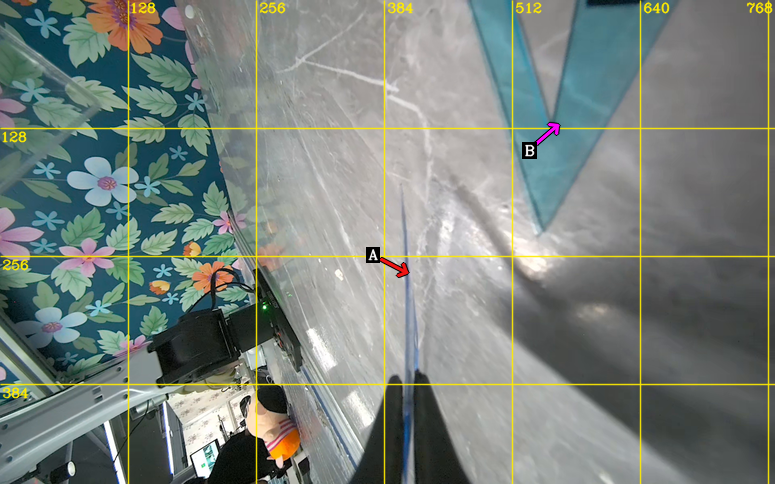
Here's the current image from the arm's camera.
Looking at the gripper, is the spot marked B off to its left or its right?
right

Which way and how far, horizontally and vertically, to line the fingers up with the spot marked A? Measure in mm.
right 3 millimeters / up 9 millimeters

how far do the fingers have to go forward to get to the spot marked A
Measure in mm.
55 millimeters

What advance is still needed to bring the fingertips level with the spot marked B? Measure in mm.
13 millimeters

